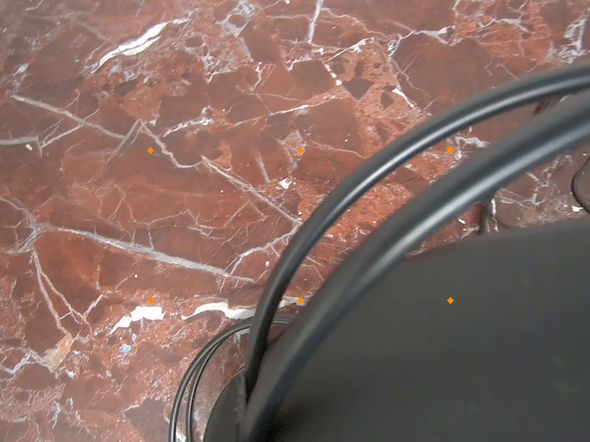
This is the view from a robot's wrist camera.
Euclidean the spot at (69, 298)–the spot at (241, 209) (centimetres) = 19
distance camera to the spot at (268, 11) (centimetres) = 35
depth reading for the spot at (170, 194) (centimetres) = 30
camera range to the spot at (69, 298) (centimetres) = 27
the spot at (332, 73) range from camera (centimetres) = 34
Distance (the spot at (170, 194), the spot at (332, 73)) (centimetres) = 21
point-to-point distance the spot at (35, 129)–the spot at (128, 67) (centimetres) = 12
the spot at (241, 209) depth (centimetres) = 30
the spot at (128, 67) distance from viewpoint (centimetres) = 32
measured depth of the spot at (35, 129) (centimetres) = 30
